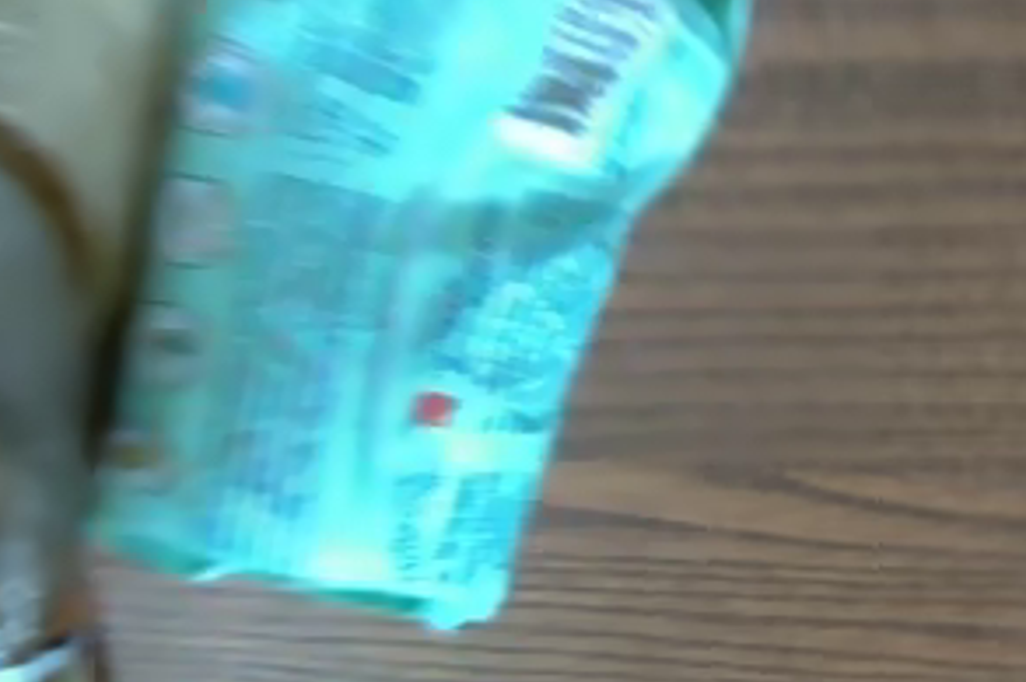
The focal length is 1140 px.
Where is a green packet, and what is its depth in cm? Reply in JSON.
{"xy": [456, 75], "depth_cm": 15.9}
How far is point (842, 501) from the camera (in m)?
0.24
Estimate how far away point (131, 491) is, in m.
0.18
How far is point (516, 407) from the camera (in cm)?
18.3
